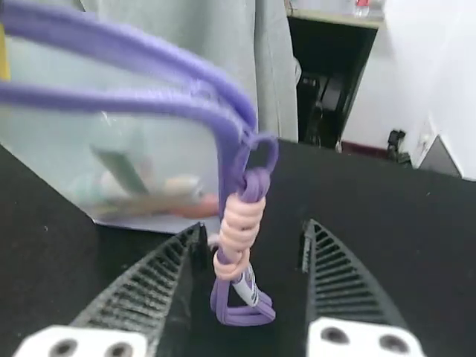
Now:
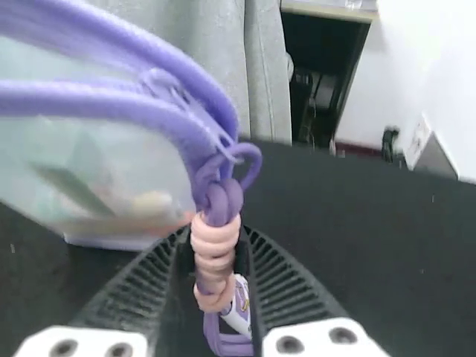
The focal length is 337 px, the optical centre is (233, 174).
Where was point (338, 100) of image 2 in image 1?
[345, 102]
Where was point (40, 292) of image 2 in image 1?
[72, 267]
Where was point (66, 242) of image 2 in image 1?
[94, 223]
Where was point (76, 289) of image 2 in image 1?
[104, 265]
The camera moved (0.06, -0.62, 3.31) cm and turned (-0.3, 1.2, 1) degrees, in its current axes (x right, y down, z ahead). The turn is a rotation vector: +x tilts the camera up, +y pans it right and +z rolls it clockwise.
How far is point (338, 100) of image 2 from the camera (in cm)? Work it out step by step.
In image 1: (345, 102)
Lens distortion: small
With the camera's turn undone = (345, 102) rotated by (0.3, -1.2, -1) degrees = (336, 99)
Parallax in x = 336 - 338 = -2 px, too small to triangulate
Depth ≈ 136.5 cm
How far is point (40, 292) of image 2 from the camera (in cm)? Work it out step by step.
In image 1: (72, 267)
Lens distortion: small
With the camera's turn undone = (72, 267) rotated by (0.3, -1.2, -1) degrees = (65, 269)
Parallax in x = 65 - 40 = 25 px
Pixels from centre = 65 - 233 = -168 px
Depth = (focal length * move right - pixels from centre * move ahead) / parallax = (337 * 0.06 - (-168) * 3.31) / 25 = (20.22 - (-556.08)) / 25 = 576.3 / 25 = 23.1 cm
